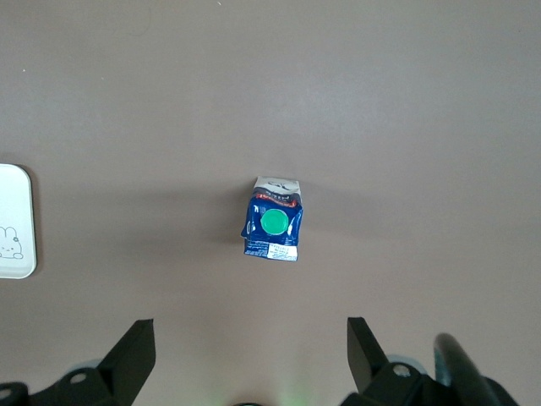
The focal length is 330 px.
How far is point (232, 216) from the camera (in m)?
0.617
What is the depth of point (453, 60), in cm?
56.3
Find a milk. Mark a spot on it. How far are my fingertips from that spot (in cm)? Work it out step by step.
Where the fingertips would meet: at (250, 323), depth ≈ 16.4 cm
Milk: at (273, 219), depth ≈ 40.7 cm
Ahead = object depth − fingertip depth = 40.7 − 16.4 = 24.3 cm
Right of the fingertips ≈ 1.2 cm
Down from the fingertips ≈ -4.1 cm
Straight-line distance = √(ahead² + right² + down²) = √(24.3² + 1.2² + (-4.1)²) = 24.7 cm
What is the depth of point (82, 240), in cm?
62.7
